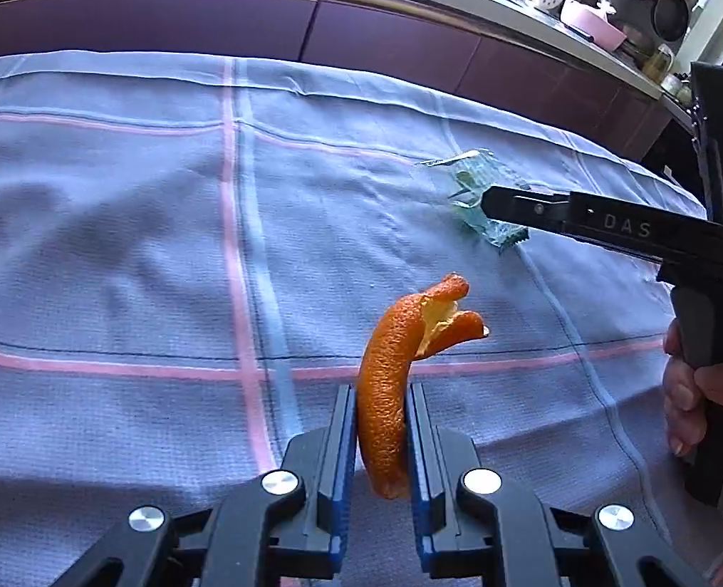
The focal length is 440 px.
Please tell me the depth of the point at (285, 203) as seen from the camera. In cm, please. Approximately 20.9 centimetres.
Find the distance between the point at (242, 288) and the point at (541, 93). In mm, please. Approximately 974 millimetres.
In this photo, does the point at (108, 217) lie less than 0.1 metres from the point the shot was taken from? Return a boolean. False
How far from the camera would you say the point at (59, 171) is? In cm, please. Approximately 16.5 centimetres.
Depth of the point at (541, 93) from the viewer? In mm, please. Approximately 887 millimetres.
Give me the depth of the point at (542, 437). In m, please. Approximately 0.169 metres.
